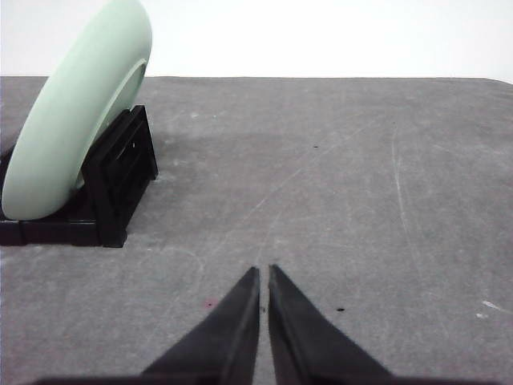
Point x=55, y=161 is 9.5 cm above the table.
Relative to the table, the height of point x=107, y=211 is 3.4 cm.
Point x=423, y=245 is 0.0 cm above the table.
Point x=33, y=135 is 11.5 cm above the table.
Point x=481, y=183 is 0.0 cm above the table.
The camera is 20.5 cm above the table.
